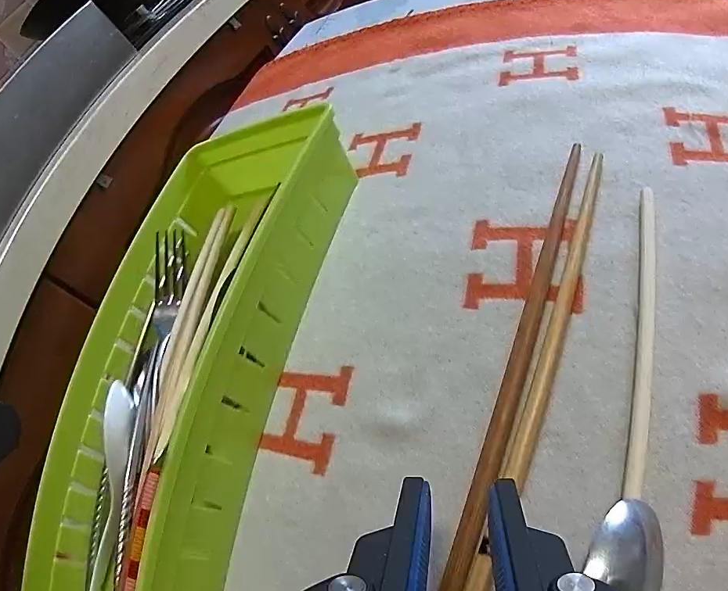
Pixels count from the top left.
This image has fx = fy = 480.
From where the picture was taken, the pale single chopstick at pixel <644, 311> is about 14.2 centimetres away.
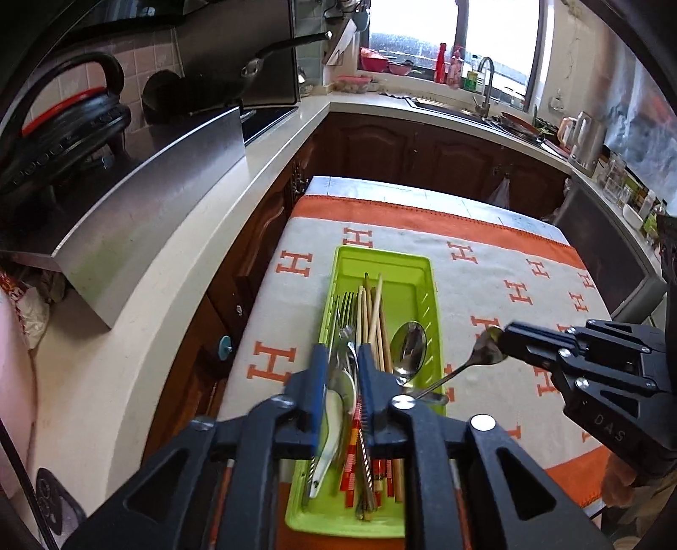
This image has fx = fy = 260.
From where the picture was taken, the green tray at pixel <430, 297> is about 28.2 centimetres away.
